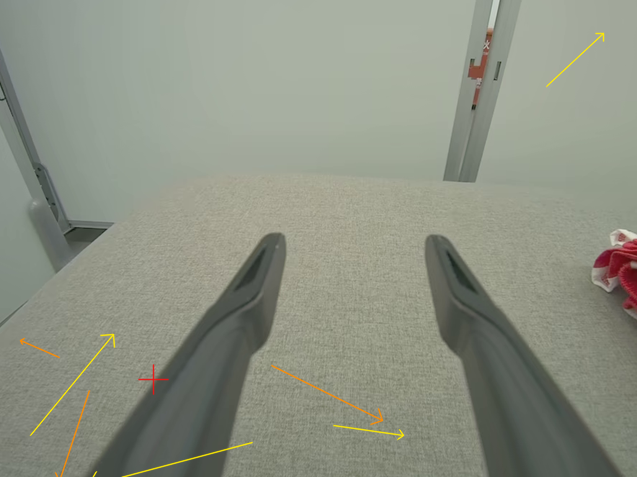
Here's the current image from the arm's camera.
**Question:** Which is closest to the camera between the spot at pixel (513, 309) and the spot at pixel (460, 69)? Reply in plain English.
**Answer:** Looking at the spot at pixel (513, 309) and the spot at pixel (460, 69), what sits nearer the lens is the spot at pixel (513, 309).

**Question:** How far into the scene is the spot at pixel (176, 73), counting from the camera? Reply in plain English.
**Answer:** From where the picture was taken, the spot at pixel (176, 73) is about 28.4 inches away.

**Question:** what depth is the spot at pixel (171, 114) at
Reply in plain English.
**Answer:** The spot at pixel (171, 114) appears at a camera distance of 30.3 inches.

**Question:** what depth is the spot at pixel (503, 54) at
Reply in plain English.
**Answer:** Measured from the camera, the spot at pixel (503, 54) is 24.9 inches away.

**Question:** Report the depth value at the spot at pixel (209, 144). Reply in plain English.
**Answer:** In camera coordinates, the spot at pixel (209, 144) has a depth of 31.5 inches.

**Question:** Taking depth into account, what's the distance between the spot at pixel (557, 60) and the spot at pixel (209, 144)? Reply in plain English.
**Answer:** The segment joining the spot at pixel (557, 60) and the spot at pixel (209, 144) has a length of 29.1 inches.

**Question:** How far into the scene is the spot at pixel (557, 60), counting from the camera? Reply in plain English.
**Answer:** The spot at pixel (557, 60) sits 24.4 inches from the camera.

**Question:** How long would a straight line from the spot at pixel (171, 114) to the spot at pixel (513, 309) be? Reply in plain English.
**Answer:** The straight-line distance between the spot at pixel (171, 114) and the spot at pixel (513, 309) is 30.1 inches.

